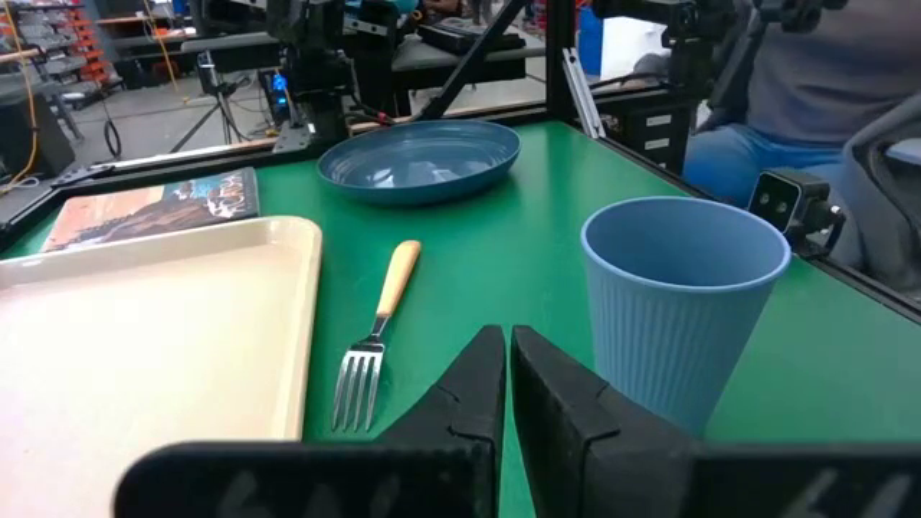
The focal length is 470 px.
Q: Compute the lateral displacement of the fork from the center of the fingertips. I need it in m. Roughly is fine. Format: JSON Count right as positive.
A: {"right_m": -0.08}
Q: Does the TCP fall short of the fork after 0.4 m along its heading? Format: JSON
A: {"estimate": false}
